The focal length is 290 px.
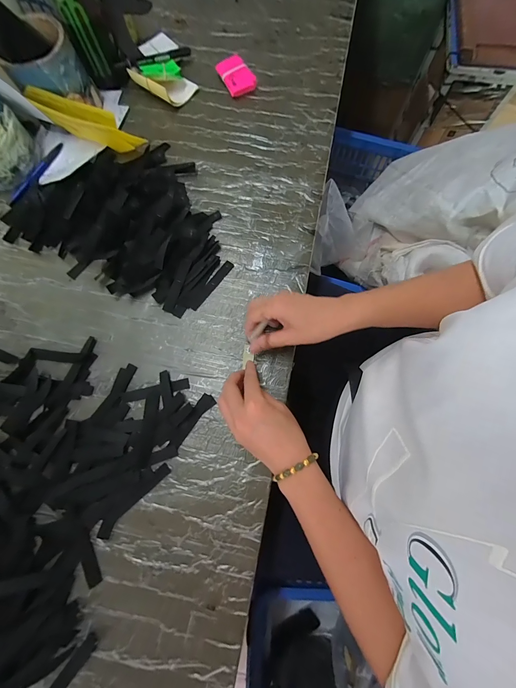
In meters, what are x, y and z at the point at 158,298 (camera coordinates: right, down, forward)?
(-0.146, -0.067, 0.424)

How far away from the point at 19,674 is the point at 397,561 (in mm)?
429

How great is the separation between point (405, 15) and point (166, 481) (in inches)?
60.25

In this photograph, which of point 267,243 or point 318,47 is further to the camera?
point 318,47

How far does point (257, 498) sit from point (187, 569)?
114 mm

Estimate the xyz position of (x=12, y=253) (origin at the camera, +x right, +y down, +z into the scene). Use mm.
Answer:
(-383, -142, 450)

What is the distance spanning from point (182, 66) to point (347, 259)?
19.19 inches

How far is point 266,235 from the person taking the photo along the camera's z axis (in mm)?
449

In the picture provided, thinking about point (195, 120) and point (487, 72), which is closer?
point (195, 120)

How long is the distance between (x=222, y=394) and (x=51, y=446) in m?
0.237

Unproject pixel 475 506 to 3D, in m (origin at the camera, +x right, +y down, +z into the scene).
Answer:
(0.125, 0.093, 0.166)

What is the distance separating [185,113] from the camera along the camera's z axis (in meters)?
0.509

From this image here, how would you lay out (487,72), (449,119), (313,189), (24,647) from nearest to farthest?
(24,647) < (313,189) < (487,72) < (449,119)

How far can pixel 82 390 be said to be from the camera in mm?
398

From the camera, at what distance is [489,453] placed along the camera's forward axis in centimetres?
17.5

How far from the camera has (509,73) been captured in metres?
0.828

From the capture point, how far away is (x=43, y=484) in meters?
0.361

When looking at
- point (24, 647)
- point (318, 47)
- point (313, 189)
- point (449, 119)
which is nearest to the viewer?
point (24, 647)

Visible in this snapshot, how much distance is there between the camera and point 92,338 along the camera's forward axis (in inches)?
16.37

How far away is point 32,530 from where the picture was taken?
13.93 inches

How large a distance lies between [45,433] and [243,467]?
26.4 cm

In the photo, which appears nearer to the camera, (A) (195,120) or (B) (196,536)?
(B) (196,536)

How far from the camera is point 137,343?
414 mm
